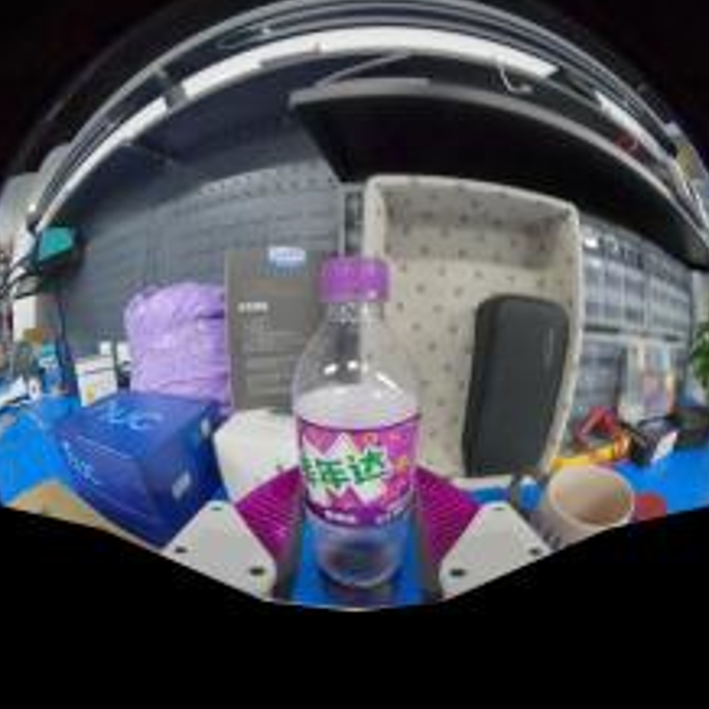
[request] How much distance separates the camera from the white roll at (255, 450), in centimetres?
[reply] 26.0 centimetres
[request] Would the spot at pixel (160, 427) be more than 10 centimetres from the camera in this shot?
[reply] yes
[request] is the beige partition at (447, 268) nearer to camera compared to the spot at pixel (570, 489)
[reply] no
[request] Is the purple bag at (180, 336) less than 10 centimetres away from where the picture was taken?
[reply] no
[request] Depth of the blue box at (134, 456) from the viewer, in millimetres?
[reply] 169 millimetres
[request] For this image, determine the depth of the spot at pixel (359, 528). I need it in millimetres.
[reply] 111 millimetres
